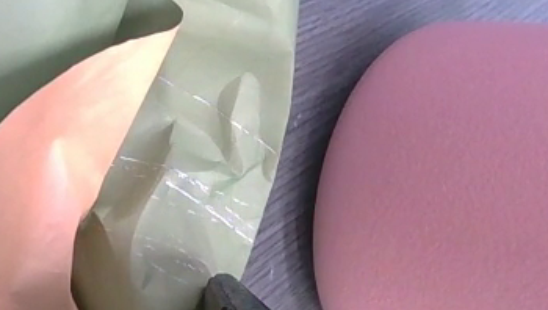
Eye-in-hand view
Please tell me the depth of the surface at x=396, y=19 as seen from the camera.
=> Somewhere near 10.0 in.
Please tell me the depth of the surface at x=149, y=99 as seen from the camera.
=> Somewhere near 5.3 in.
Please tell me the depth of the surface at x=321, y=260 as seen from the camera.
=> Somewhere near 8.5 in.
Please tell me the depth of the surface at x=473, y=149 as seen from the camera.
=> Somewhere near 7.6 in.
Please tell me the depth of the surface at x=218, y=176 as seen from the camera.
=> Somewhere near 5.8 in.
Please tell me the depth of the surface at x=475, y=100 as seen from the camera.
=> Somewhere near 7.9 in.
